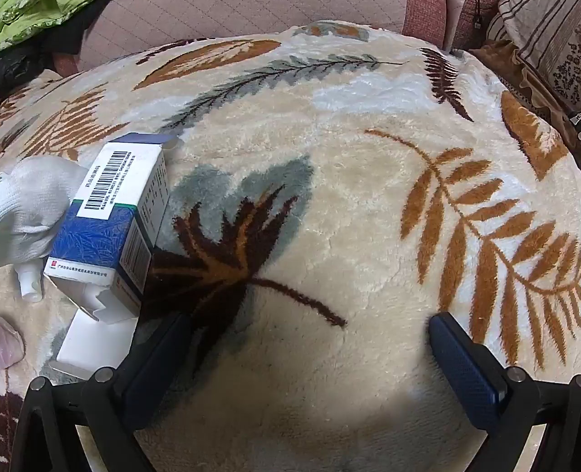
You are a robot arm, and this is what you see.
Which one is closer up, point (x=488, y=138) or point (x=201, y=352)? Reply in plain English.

That's point (x=201, y=352).

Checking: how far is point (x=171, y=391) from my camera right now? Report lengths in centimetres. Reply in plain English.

I'd say 7.1 cm.

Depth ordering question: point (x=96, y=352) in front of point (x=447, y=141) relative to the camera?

yep

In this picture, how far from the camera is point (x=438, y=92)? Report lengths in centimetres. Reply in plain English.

Point (x=438, y=92) sits about 16.2 cm away.

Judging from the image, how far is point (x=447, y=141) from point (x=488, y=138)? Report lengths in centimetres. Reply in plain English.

About 3.5 cm, straight-line.

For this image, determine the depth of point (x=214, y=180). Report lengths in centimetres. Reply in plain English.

I'd say 11.5 cm.

